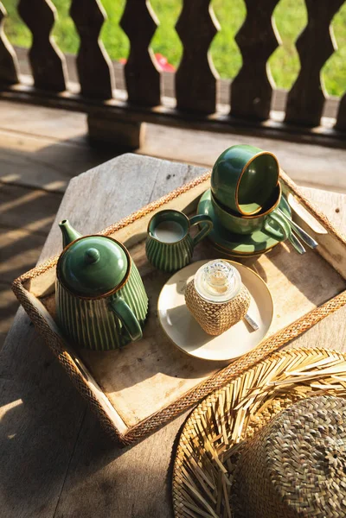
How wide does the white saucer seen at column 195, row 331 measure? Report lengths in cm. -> 15.0 cm.
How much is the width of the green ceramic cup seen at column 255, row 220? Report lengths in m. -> 0.100 m.
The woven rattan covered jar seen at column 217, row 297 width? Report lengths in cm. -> 8.2 cm.
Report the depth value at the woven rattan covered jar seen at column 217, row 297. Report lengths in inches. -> 41.5 in.
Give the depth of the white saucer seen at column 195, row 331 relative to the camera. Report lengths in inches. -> 43.1 in.
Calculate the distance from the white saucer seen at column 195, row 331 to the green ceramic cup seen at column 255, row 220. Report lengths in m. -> 0.174 m.
